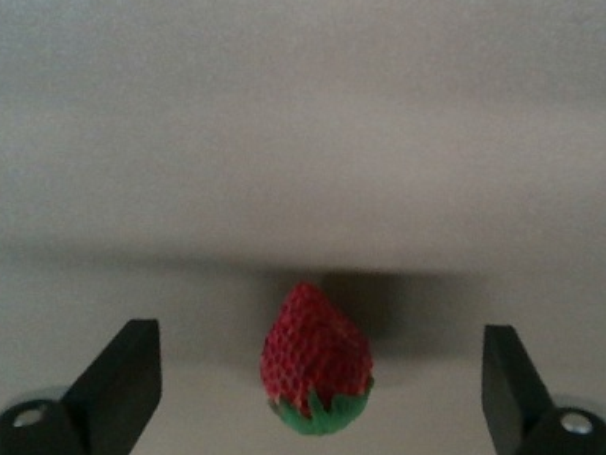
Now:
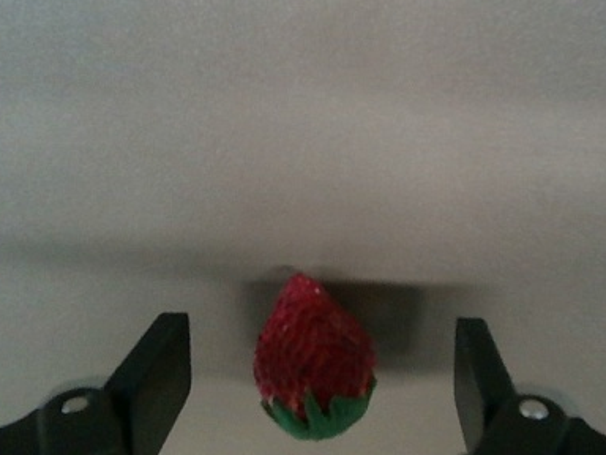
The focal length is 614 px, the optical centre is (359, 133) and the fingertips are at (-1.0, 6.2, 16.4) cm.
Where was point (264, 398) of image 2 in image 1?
[270, 397]
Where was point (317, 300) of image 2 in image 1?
[320, 307]
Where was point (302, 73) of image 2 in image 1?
[303, 80]
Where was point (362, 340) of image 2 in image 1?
[360, 343]
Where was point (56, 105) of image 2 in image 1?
[57, 113]
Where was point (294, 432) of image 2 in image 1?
[298, 427]
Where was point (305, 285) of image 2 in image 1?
[308, 292]
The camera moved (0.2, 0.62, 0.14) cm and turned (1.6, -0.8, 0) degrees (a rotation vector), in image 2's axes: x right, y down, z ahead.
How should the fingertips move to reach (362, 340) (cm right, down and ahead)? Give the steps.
Same point in image 1: (360, 343)
Lens distortion: small
Without the rotation = (360, 343) rotated by (-1.6, 0.8, 0) degrees = (369, 362)
Parallax in y = 362 − 340 = 22 px
Pixels from centre = 362 − 133 = 229 px
Depth = (focal length × move down − pixels from centre × move ahead) / parallax = (614 × 0.62 − 229 × 0.14) / 22 = (380.68 − 32.06) / 22 = 348.62 / 22 = 15.8 cm
Right of the camera = (x − centre x) × depth / focal length = (362 − 359) × 15.8 / 614 = 0.1 cm
Down from the camera = (y − centre y) × depth / focal length = (340 − 133) × 15.8 / 614 = 5.3 cm
Offset = (right, down, depth) − fingertips = (0.1, 5.3, 15.8) − (-1.0, 6.2, 16.4) = (1.1, -0.9, -0.6) cm
Would closing now pinch that exact spot? yes
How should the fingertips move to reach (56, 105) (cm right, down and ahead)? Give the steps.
Same point in image 1: (57, 113)
Lens distortion: small
Without the rotation = (57, 113) rotated by (-1.6, 0.8, 0) degrees = (68, 130)
Parallax in y = 130 − 105 = 25 px
Pixels from centre = 130 − 133 = -3 px
Depth = (focal length × move down − pixels from centre × move ahead) / parallax = (614 × 0.62 − (-3) × 0.14) / 25 = (380.68 − (-0.42)) / 25 = 381.1 / 25 = 15.2 cm
Right of the camera = (x − centre x) × depth / focal length = (56 − 359) × 15.2 / 614 = -7.5 cm
Down from the camera = (y − centre y) × depth / focal length = (105 − 133) × 15.2 / 614 = -0.7 cm
Offset = (right, down, depth) − fingertips = (-7.5, -0.7, 15.2) − (-1.0, 6.2, 16.4) = (-6.5, -6.9, -1.2) cm
Would closing now pinch that exact spot? no
